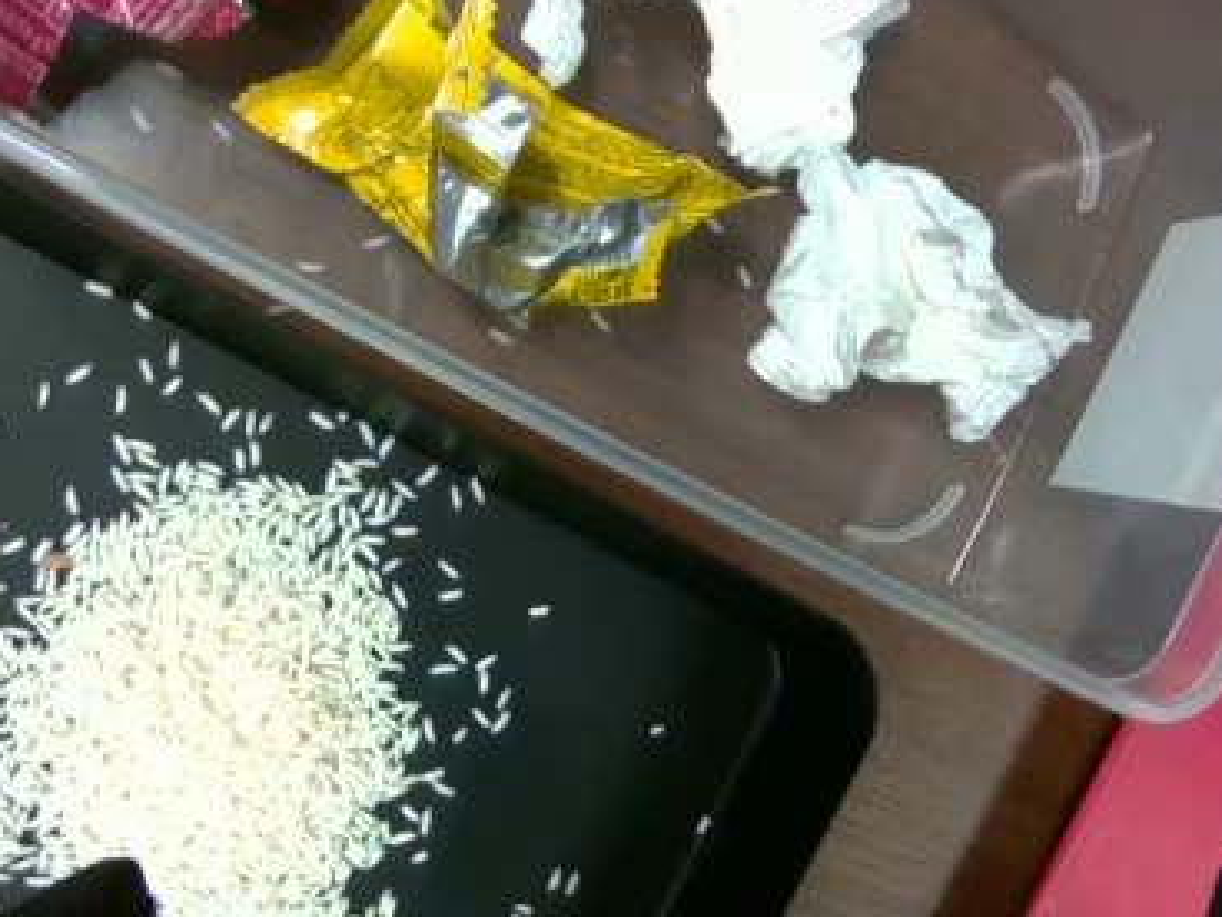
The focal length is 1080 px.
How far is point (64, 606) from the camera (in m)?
0.245
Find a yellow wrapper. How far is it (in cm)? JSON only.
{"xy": [373, 114], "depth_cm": 24.6}
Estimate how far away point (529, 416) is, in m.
0.217
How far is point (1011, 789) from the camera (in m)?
0.326
